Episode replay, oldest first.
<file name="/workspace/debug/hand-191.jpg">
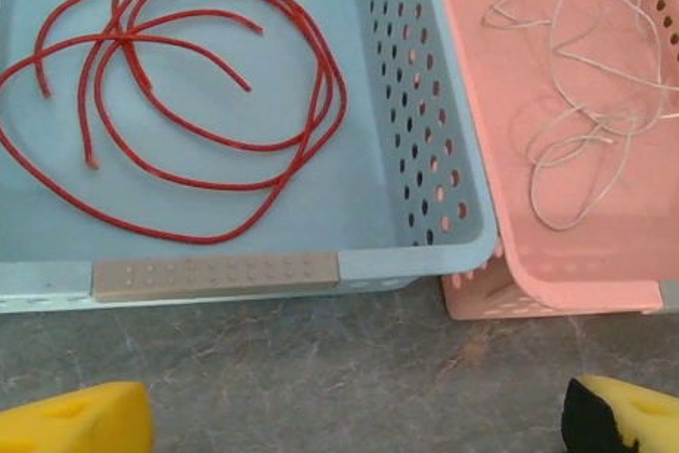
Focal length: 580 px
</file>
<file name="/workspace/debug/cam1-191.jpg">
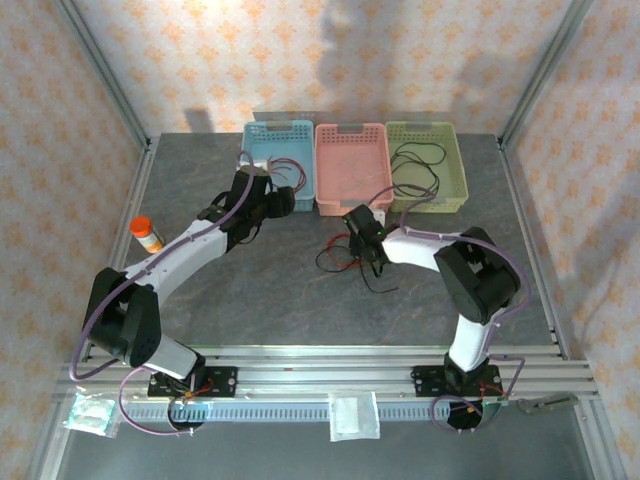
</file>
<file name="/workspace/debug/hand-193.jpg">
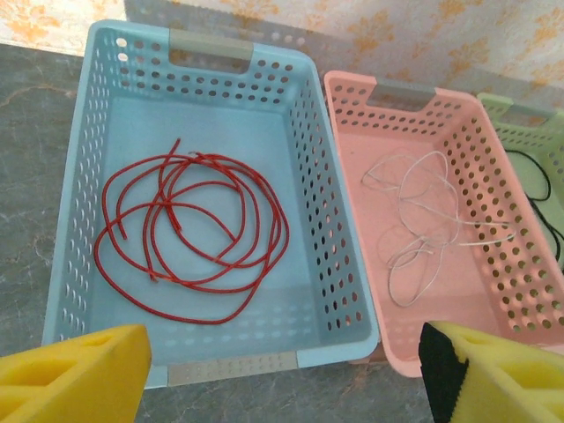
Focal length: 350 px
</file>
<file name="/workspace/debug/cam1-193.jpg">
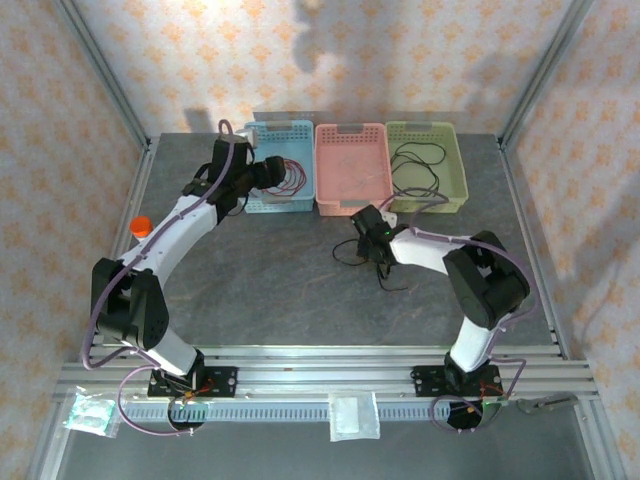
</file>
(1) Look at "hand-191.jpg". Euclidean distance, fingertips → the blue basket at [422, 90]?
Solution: 202 millimetres.
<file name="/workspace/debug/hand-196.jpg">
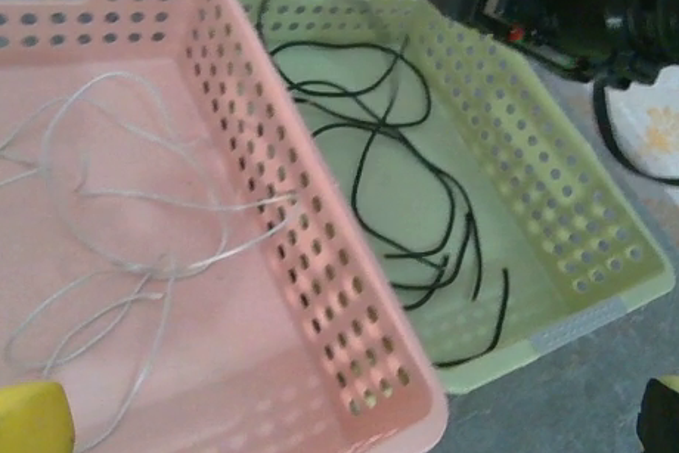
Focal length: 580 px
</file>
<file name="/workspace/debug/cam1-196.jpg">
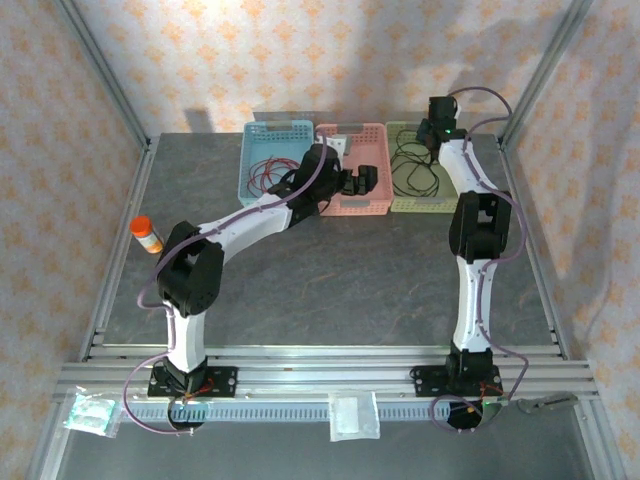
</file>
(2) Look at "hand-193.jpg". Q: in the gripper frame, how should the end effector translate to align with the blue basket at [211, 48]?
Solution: Roughly 69 millimetres to the left and 69 millimetres up.
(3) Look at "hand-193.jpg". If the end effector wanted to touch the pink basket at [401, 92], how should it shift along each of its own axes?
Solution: 134 millimetres to the right, 23 millimetres up and 345 millimetres forward in the gripper frame.
